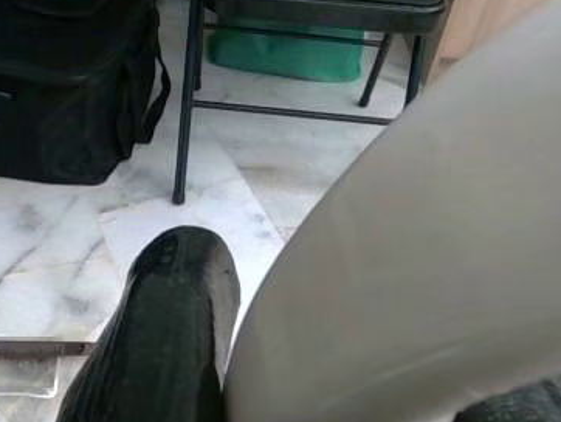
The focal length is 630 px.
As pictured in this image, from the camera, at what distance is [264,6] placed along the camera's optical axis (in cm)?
89.5

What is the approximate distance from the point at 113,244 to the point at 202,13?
401 mm

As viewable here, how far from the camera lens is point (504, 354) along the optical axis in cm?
6.3

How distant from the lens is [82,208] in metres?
1.033

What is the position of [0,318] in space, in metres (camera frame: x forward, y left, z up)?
(0.848, 0.401, -0.153)

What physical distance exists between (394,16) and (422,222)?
911mm

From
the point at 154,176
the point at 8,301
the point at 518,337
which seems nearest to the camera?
the point at 518,337

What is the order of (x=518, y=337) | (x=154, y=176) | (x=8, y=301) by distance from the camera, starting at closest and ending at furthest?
(x=518, y=337)
(x=8, y=301)
(x=154, y=176)

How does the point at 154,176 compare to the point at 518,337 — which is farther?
the point at 154,176

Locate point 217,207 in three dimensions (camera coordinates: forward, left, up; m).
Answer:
(1.087, 0.112, 0.007)

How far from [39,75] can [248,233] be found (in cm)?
41.5

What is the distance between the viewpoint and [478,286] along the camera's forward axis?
0.064 m

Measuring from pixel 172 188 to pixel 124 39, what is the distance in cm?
26.4

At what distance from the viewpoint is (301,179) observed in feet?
3.859

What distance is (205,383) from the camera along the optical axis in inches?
2.52

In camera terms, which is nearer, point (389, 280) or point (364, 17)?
point (389, 280)

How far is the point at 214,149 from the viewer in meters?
1.203

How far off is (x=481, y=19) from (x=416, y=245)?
149.0 centimetres

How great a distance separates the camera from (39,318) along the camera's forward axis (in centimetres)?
85.8

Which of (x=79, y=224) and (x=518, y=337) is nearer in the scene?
(x=518, y=337)

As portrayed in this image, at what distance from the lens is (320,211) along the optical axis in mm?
78

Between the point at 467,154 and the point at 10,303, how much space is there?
917 mm

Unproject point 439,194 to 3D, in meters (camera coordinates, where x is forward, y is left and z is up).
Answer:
(0.064, -0.016, 0.002)
